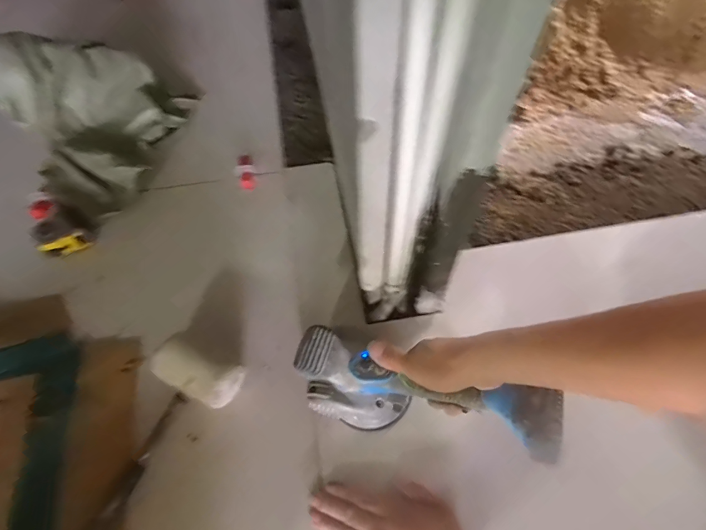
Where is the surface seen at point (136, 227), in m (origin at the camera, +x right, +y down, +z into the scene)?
(-0.396, -0.068, 0.742)

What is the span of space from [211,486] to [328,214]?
427mm

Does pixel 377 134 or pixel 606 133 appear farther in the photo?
pixel 606 133

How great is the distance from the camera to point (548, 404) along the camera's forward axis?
1.241ft

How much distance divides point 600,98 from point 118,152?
3.380 feet

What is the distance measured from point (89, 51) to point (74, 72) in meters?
0.050

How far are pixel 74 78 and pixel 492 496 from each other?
979mm

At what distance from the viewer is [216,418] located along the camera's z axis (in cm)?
52.8

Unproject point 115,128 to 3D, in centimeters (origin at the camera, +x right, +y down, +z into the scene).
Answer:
(-42.7, -24.6, 73.2)

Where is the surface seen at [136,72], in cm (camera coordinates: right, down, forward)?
(-42.5, -37.8, 79.9)

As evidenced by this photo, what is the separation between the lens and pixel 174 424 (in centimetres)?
51.6

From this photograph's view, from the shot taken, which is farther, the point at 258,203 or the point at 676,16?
the point at 676,16

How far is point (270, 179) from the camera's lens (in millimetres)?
739

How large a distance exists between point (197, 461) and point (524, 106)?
36.42 inches

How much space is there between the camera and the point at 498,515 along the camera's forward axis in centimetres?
50.4

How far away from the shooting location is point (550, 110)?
3.032ft

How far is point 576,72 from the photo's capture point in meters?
0.932

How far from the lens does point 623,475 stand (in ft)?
1.692

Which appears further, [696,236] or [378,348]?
[696,236]

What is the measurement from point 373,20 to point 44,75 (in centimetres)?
79.4

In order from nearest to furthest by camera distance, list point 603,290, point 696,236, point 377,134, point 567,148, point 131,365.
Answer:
1. point 377,134
2. point 131,365
3. point 696,236
4. point 603,290
5. point 567,148

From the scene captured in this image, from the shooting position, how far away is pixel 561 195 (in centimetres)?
74.1

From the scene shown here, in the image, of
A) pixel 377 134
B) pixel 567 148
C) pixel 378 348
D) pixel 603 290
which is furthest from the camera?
pixel 567 148
